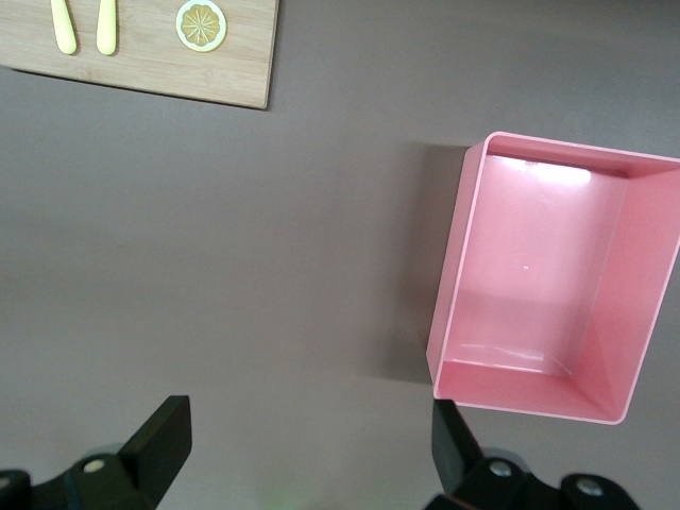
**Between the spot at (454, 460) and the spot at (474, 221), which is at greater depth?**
the spot at (474, 221)

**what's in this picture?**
an empty pink bin sits on a plain grey surface, with part of a wooden board holding a citrus slice and two pale yellow handle-like things at the top left, and black gripper fingers at the bottom.

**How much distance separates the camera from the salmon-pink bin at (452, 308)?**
around 18.6 inches

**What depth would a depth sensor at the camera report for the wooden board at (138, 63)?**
around 19.7 inches

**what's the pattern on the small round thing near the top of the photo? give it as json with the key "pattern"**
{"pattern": "citrus slice"}

